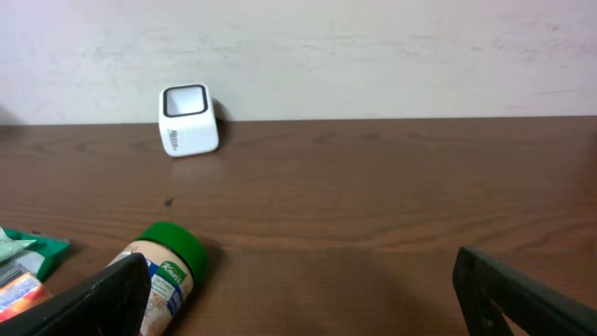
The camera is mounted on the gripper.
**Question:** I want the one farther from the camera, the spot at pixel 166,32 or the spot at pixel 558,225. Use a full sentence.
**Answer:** Depth comparison of the spot at pixel 166,32 and the spot at pixel 558,225: the farther is the spot at pixel 166,32.

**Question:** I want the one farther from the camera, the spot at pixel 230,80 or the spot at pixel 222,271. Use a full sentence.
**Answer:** Depth comparison of the spot at pixel 230,80 and the spot at pixel 222,271: the farther is the spot at pixel 230,80.

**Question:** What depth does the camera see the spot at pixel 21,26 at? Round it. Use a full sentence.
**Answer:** The depth of the spot at pixel 21,26 is 0.55 m.

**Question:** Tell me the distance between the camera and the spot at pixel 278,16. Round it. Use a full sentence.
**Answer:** In camera coordinates, the spot at pixel 278,16 has a depth of 0.51 m.

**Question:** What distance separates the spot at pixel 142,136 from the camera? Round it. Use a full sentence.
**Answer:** Measured from the camera, the spot at pixel 142,136 is 0.57 m away.

